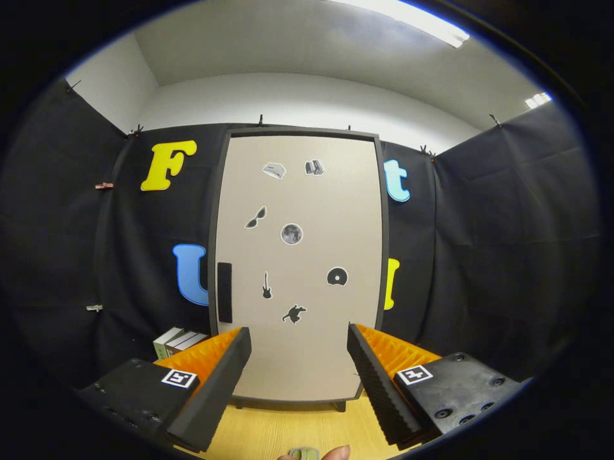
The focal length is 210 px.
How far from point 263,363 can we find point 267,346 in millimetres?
56

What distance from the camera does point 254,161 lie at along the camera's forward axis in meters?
0.438

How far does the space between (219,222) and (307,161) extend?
0.243 metres

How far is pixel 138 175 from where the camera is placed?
79.4 cm

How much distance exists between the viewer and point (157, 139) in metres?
0.838

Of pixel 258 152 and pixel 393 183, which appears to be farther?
pixel 393 183

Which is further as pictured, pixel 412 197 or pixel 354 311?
pixel 412 197

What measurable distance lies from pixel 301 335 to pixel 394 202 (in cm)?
88.1

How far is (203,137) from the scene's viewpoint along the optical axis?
0.897 meters

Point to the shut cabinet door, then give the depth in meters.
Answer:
(299, 268), 0.404 meters

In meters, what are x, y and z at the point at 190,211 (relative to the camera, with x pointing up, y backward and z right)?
(0.104, -0.848, -0.525)

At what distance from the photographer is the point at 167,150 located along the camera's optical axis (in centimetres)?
84.3

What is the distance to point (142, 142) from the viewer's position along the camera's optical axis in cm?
81.3

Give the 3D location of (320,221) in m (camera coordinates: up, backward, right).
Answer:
(0.020, -0.421, 0.026)

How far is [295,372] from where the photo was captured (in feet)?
1.179

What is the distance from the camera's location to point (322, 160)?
441mm

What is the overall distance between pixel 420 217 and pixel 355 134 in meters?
0.775

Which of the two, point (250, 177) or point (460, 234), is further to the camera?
point (460, 234)
